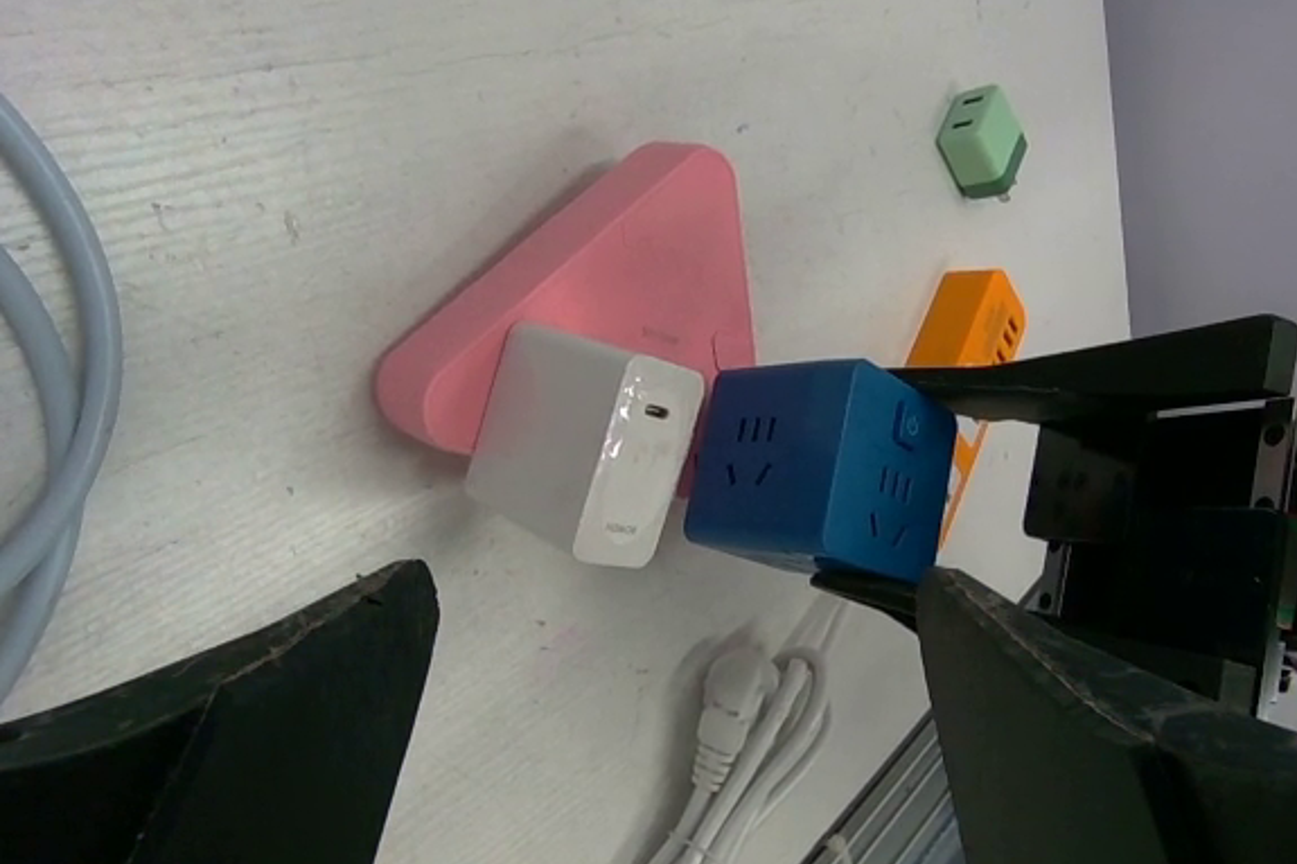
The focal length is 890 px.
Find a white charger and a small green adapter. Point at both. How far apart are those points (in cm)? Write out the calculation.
White charger: pixel (589, 422), depth ≈ 22.4 cm
Small green adapter: pixel (980, 138), depth ≈ 46.3 cm
Difference in the image plane ≈ 24.1 cm
Depth difference = 46.3 − 22.4 = 23.9 cm
Straight-line distance = √(difference in the image plane² + depth difference²) = √(24.1² + 23.9²) = 33.9 cm
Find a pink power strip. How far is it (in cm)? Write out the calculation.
Position in the image: (639, 265)
Edge pixels: (397, 343), (743, 249)
Span in the image = √((743 − 397)² + (343 − 249)²) = 359 px
Real span ≈ 12.0 cm
Depth = focal length × real span / span in the image = 890 × 12.0 / 359 = 29.7 cm
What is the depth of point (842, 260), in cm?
42.5
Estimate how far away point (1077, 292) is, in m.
0.627
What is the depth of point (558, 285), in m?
0.262
